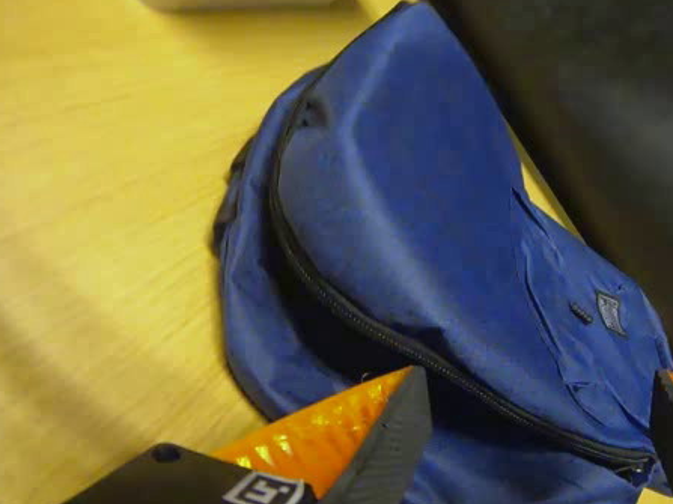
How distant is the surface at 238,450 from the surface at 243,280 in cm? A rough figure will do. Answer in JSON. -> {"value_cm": 9}
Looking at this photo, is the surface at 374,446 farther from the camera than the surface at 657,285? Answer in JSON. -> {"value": false}
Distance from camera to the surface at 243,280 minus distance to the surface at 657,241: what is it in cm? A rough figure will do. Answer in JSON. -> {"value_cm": -31}
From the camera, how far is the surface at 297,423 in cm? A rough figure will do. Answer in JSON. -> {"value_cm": 12}
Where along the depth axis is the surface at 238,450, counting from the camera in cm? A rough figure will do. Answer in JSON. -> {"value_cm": 11}
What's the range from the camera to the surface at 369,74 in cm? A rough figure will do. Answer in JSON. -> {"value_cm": 19}
